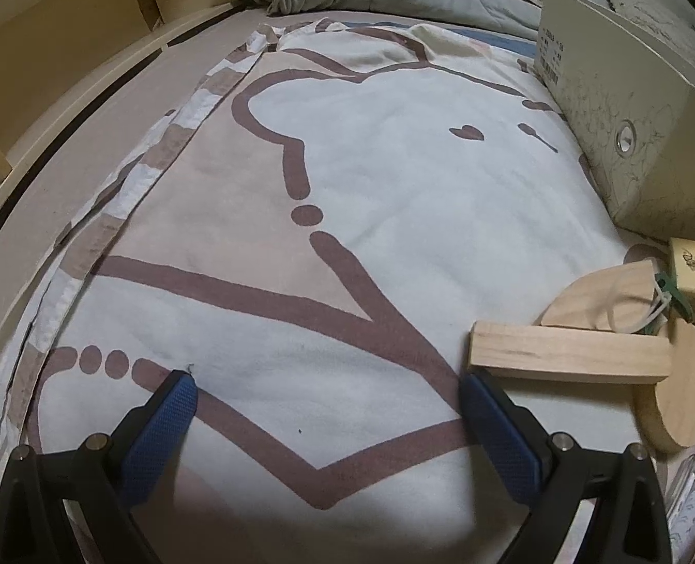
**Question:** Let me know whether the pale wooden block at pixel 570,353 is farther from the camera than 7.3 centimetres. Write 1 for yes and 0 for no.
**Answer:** 1

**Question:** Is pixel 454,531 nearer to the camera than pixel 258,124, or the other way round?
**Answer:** pixel 454,531

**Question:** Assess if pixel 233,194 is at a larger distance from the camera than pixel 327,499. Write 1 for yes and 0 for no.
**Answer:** 1

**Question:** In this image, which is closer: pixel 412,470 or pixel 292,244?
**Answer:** pixel 412,470

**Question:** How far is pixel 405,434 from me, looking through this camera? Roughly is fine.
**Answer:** about 9 centimetres

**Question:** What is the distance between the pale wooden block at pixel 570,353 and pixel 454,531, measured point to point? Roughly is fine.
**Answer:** about 8 centimetres

